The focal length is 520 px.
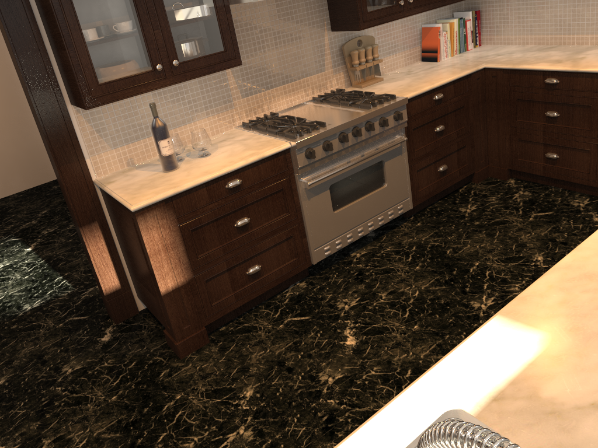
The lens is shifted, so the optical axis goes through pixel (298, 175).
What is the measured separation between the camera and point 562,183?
3.72m

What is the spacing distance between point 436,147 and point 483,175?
637 millimetres

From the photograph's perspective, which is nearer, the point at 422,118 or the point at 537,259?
the point at 537,259

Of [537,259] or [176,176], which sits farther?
[537,259]

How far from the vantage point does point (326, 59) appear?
3.70 meters

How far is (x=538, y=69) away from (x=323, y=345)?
2.33m

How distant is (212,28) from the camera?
111 inches

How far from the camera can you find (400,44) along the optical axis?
13.5 ft

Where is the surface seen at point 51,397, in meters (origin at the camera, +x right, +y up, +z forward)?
(-1.27, -1.14, 2.64)

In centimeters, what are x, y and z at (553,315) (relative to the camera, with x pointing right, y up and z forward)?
(62, -34, 126)

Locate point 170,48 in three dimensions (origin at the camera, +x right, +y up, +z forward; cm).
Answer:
(-67, 66, 269)

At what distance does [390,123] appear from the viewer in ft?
10.8

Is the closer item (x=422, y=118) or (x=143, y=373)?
(x=143, y=373)

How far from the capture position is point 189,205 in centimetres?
261

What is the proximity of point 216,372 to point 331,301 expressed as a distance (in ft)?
2.49

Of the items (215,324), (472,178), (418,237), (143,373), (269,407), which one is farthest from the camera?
(472,178)

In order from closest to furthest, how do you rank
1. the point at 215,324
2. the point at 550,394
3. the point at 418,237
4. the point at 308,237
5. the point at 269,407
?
the point at 550,394, the point at 269,407, the point at 215,324, the point at 308,237, the point at 418,237

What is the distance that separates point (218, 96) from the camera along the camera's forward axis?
10.6 ft

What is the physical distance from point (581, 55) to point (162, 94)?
280cm

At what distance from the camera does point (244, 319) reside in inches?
117

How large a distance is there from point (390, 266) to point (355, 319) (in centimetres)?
53

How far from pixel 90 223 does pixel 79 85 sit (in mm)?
848

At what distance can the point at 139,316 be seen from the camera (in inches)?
125
